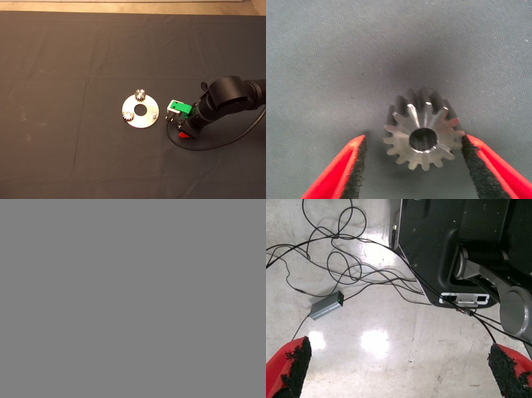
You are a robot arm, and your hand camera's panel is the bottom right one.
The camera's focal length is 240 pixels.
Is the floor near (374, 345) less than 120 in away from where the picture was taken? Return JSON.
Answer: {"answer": true}
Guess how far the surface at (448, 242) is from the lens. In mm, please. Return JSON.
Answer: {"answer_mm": 893}
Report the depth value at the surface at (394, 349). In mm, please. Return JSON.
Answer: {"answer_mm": 1745}
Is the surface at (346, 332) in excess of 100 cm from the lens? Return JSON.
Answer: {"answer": true}
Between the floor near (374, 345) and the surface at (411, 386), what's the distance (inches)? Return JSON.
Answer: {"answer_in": 25.3}
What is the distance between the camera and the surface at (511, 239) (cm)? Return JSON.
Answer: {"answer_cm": 91.0}
